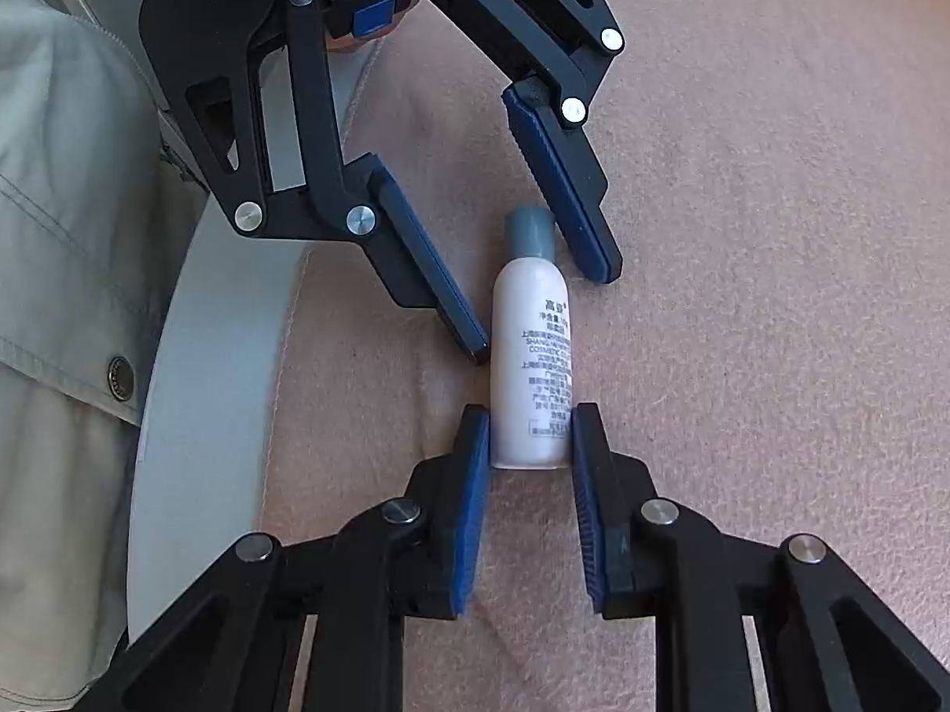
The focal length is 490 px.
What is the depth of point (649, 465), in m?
0.12
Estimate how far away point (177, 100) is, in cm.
8.4
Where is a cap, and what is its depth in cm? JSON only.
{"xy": [528, 233], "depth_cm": 13.6}
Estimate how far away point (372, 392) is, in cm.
13.3
